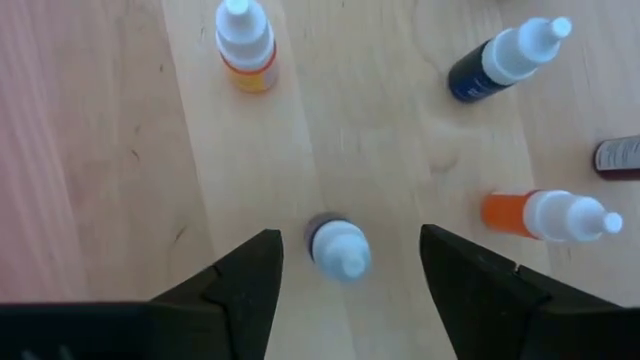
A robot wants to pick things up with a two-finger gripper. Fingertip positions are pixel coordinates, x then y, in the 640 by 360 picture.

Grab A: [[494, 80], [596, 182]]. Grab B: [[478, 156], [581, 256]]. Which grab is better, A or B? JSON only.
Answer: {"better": "B", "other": "misses"}

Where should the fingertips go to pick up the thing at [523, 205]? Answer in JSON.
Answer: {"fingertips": [[523, 265], [529, 160]]}

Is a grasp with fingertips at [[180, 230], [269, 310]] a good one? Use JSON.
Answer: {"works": false, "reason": "misses"}

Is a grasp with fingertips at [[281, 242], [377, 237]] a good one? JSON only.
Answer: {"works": true}

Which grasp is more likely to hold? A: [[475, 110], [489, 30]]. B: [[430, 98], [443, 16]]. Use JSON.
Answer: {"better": "A", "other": "misses"}

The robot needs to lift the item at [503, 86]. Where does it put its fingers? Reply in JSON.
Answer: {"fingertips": [[443, 62], [528, 79]]}

